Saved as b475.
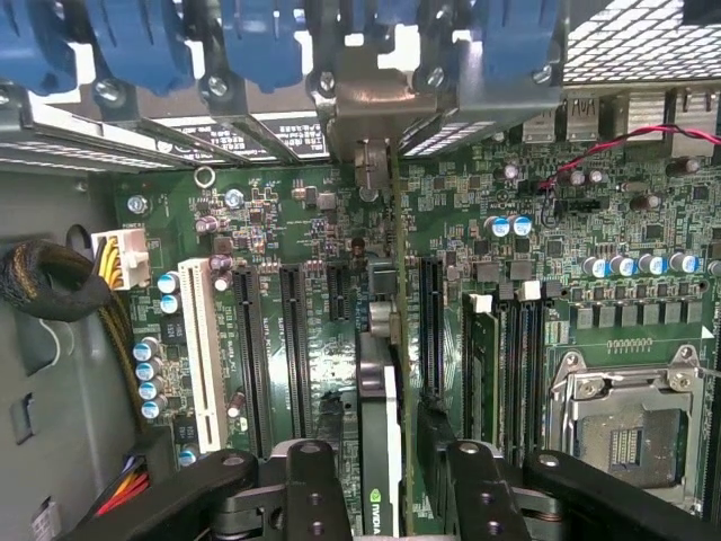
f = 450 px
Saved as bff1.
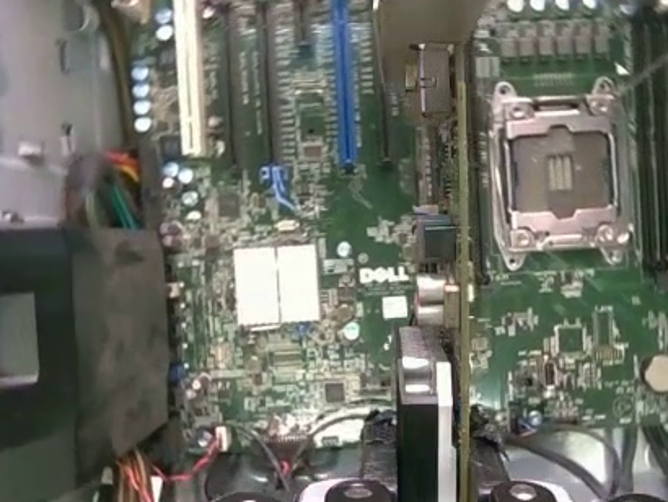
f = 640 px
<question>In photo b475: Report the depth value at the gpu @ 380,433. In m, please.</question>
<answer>0.136 metres.</answer>
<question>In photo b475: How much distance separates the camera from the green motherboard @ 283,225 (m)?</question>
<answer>Approximately 0.195 metres.</answer>
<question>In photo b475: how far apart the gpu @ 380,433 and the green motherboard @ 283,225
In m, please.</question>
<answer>I'd say 0.100 metres.</answer>
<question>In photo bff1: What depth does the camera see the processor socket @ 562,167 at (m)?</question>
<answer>0.341 metres, roughly.</answer>
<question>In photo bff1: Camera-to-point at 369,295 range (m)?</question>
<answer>It's about 0.353 metres away.</answer>
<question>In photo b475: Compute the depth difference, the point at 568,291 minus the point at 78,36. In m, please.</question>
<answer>It's 0.127 metres farther away.</answer>
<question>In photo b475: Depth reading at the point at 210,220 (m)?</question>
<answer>It's 0.188 metres away.</answer>
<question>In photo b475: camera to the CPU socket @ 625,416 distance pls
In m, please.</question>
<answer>0.212 metres, roughly.</answer>
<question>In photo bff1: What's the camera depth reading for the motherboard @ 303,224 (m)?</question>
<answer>It's about 0.355 metres away.</answer>
